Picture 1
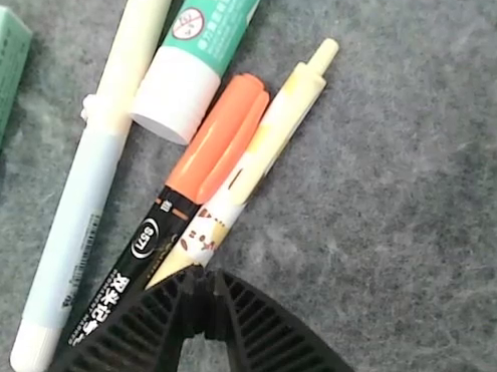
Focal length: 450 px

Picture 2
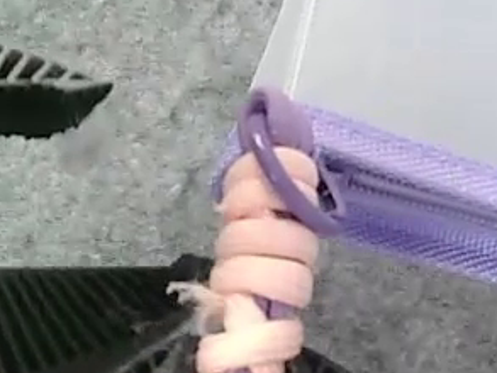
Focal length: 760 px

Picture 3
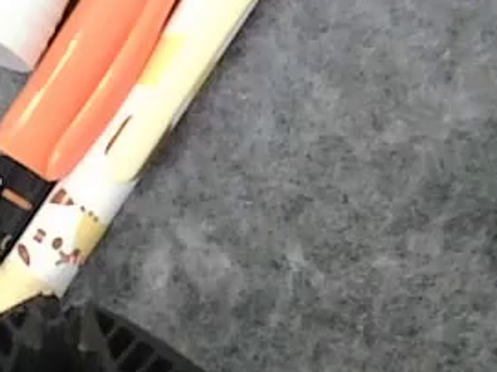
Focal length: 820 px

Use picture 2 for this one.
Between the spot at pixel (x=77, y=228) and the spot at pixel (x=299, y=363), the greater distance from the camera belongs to the spot at pixel (x=77, y=228).
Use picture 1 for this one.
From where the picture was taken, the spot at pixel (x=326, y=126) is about 142 mm away.
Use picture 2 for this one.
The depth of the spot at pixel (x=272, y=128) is 121 mm.
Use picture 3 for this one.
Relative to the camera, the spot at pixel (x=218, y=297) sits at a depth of 136 mm.
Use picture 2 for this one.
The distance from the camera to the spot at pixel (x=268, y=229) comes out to 112 mm.
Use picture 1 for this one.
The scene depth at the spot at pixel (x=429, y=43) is 148 mm.
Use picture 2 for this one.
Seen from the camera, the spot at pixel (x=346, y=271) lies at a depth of 255 mm.
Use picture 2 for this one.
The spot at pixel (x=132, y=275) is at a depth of 137 mm.
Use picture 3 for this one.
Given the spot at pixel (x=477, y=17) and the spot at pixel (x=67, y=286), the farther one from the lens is the spot at pixel (x=477, y=17).
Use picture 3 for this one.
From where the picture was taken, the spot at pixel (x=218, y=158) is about 139 mm away.
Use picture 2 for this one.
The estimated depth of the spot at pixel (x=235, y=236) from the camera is 114 mm.
